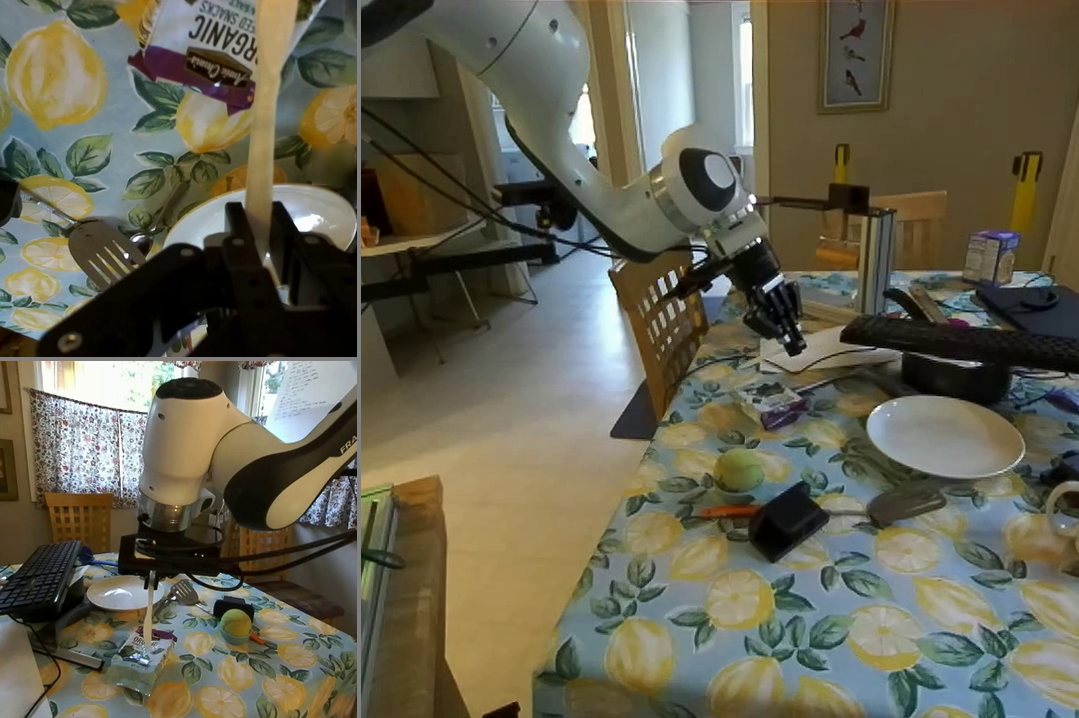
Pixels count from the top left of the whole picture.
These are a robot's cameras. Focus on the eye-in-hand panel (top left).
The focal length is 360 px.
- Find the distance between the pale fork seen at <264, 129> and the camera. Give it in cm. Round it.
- Approximately 15cm.
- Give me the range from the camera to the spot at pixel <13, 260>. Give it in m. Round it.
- Estimated at 0.43m.
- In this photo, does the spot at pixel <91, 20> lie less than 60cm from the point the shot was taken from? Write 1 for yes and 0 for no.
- 1
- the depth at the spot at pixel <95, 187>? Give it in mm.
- Depth: 351mm.
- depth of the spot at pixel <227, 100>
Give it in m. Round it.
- The spot at pixel <227, 100> sits about 0.24m away.
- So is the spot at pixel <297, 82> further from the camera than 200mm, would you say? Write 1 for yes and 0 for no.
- 1
